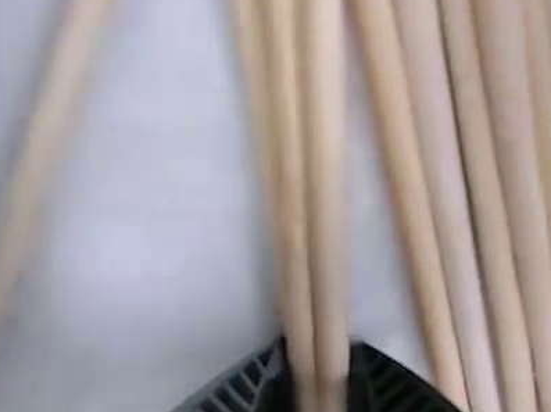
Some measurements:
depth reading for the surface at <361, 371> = 12 centimeters
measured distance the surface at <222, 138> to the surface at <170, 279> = 3 centimeters
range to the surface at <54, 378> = 14 centimeters
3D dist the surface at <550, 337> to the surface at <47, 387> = 11 centimeters
